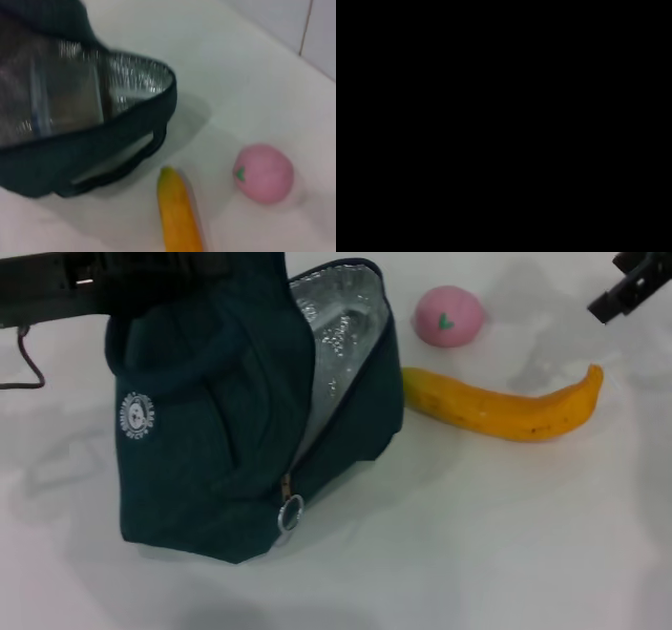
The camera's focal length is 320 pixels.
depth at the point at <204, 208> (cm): 35.8
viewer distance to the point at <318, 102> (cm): 41.0
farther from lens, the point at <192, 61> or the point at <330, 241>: point at <192, 61>
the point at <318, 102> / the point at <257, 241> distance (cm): 19.4
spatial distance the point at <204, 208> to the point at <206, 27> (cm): 28.6
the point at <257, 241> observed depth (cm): 33.5
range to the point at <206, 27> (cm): 50.3
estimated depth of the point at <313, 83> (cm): 42.6
